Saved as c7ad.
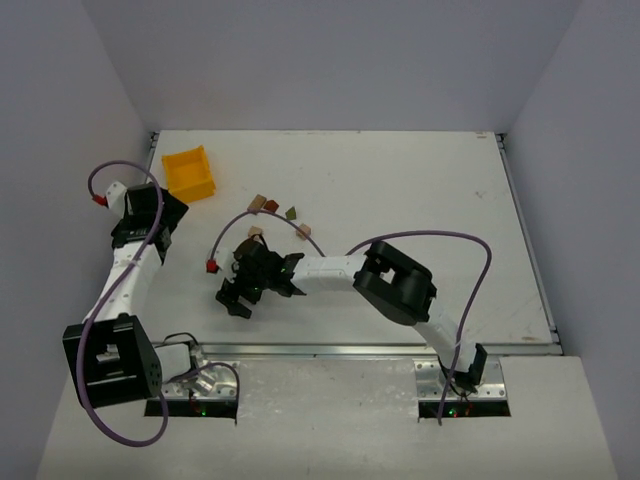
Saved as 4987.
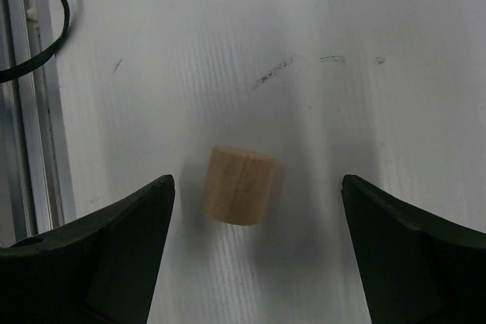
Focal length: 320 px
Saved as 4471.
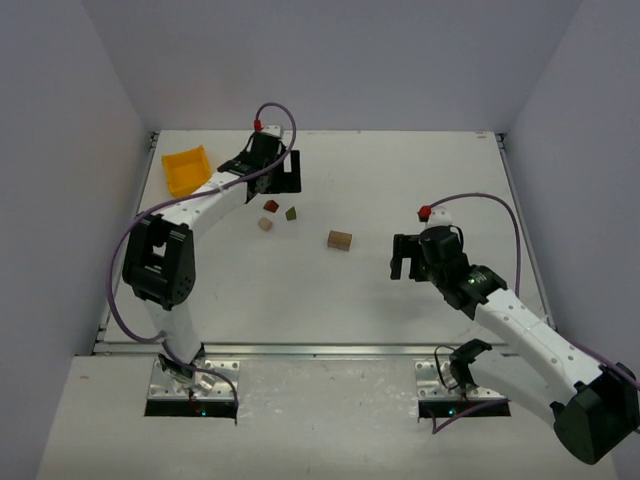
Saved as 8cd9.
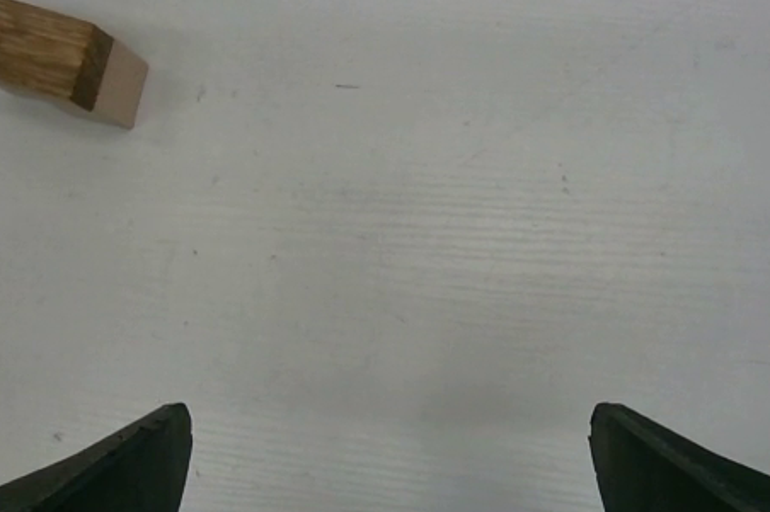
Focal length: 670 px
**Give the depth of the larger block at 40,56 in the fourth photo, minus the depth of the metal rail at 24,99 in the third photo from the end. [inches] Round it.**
3 inches

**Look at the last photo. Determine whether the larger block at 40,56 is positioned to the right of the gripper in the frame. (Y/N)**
N

